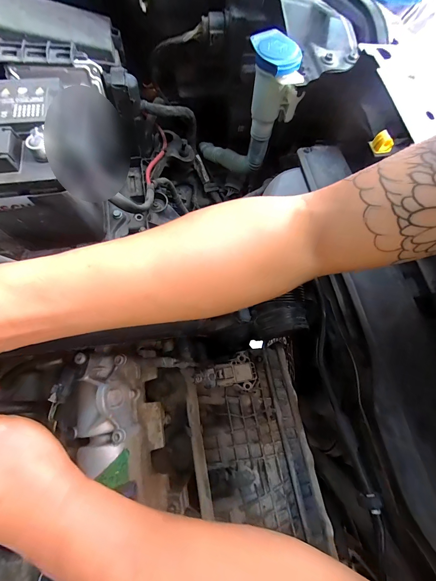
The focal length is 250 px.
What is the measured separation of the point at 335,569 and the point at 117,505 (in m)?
0.17

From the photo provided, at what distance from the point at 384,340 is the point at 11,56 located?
2.064ft

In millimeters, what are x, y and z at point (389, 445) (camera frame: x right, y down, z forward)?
(184, 166, 273)

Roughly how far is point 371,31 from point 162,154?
382mm

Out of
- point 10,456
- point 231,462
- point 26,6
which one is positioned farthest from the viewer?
point 26,6

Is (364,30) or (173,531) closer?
(173,531)

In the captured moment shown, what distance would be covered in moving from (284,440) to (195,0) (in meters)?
0.64

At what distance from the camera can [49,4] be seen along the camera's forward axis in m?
0.39

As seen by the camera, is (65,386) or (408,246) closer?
(408,246)

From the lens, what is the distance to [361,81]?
34.9 centimetres

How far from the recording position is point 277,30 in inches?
13.63

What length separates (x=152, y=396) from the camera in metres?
0.37

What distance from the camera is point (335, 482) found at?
1.143ft

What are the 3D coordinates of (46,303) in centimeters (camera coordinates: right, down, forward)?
(-11.0, 0.9, 16.3)

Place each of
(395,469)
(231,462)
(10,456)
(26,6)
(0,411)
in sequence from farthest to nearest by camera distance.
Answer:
(26,6) > (231,462) > (395,469) > (0,411) > (10,456)

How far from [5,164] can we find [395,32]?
1.886 feet

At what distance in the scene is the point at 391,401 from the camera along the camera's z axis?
287 mm

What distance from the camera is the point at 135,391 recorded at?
335 millimetres

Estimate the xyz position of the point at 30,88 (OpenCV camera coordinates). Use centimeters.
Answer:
(-25.1, -27.0, 33.9)

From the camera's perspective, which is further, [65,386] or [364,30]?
[364,30]

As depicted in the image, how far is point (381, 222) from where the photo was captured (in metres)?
0.18

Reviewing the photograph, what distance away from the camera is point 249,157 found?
0.51 metres

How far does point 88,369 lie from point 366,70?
0.51m
